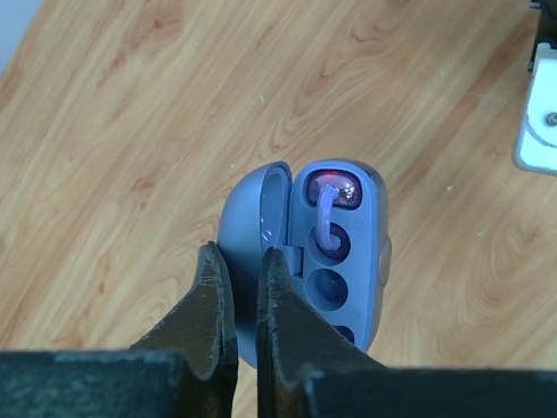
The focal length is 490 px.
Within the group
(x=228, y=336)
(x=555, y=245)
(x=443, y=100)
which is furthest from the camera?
(x=443, y=100)

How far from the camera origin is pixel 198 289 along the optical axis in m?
0.107

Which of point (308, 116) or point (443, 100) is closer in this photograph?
point (443, 100)

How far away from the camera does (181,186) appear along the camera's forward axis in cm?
46.2

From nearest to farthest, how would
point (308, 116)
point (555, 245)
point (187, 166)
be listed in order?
point (555, 245), point (308, 116), point (187, 166)

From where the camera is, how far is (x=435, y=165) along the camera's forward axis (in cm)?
38.5

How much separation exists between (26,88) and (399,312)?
1.501 ft

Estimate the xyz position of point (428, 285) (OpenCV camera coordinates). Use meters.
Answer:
(0.114, 0.058, 0.384)

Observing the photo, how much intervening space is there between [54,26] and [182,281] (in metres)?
0.318

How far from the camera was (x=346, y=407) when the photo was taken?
0.106ft

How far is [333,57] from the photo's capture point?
1.361 ft

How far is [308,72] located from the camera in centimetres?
42.2

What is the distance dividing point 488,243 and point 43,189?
43.9 centimetres

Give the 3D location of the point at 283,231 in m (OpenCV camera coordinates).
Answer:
(0.001, 0.007, 0.144)

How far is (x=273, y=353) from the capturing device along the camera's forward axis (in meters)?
0.075

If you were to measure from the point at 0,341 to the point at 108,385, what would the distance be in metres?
0.606

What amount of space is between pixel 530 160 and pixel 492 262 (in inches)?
7.19

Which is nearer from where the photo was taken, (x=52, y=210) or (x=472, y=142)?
(x=472, y=142)

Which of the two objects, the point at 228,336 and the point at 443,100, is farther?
the point at 443,100

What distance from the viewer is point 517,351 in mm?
362

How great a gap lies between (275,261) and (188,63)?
0.378 metres

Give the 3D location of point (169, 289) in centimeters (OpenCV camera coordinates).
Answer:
(-10.4, 7.7, 46.4)

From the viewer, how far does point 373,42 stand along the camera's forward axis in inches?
15.88
